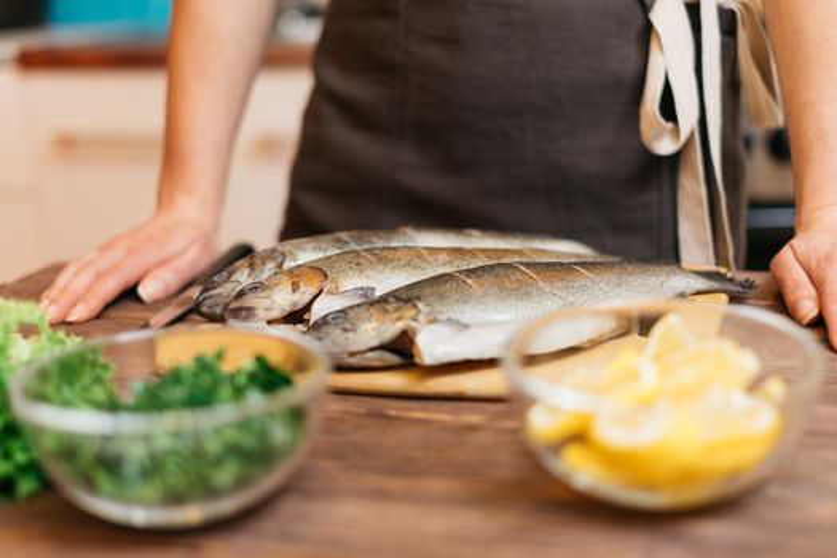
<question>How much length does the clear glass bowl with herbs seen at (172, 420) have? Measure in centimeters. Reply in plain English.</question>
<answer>close to 13.9cm</answer>
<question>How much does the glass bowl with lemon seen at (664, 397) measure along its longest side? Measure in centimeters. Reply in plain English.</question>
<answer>It's about 14.2cm long.</answer>
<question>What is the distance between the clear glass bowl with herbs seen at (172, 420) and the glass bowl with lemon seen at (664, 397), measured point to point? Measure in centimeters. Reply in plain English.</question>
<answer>Roughly 23.4cm.</answer>
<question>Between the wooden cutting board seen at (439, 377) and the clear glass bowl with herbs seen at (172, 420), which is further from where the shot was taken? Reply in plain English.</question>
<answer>I think the wooden cutting board.</answer>
